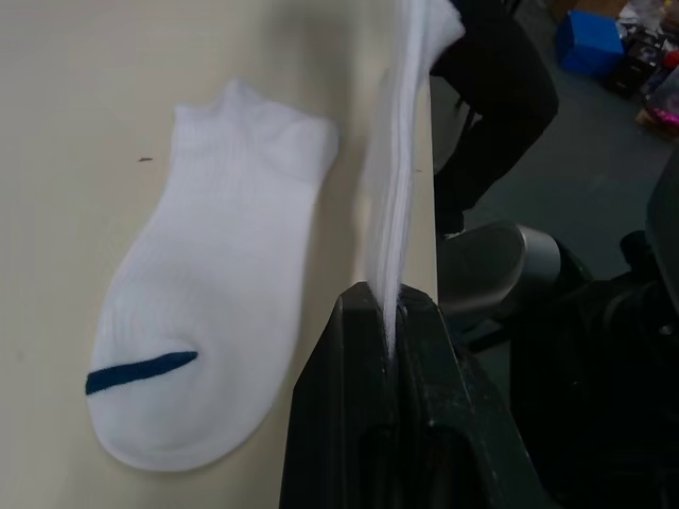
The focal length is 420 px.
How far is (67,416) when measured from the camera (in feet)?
0.480

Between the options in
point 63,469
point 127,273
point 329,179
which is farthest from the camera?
point 329,179

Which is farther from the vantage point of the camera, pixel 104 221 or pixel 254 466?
pixel 104 221

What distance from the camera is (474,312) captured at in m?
0.401

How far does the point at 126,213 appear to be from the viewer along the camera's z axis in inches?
7.91

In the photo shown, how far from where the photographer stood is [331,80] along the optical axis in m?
0.297

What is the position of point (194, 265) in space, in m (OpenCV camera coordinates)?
(-0.065, 0.006, 0.189)

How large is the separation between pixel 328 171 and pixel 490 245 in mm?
221

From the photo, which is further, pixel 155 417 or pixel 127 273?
pixel 127 273

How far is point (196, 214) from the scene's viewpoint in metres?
0.206

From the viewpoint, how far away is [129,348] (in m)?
0.163

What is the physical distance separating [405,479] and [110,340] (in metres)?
0.143

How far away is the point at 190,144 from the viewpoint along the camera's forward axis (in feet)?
0.762

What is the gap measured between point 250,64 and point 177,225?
151 millimetres

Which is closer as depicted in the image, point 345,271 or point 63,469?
point 63,469

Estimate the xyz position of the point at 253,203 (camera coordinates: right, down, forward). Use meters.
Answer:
(-0.045, -0.026, 0.216)

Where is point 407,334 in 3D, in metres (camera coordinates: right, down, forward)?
(0.011, 0.013, 0.068)

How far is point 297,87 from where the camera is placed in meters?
0.284

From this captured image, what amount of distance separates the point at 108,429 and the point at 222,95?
199mm

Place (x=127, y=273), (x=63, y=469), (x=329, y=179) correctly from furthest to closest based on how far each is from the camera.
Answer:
(x=329, y=179)
(x=127, y=273)
(x=63, y=469)

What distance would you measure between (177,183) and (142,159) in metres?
0.027

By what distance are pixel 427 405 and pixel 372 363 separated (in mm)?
10

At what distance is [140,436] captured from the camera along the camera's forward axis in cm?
14.6
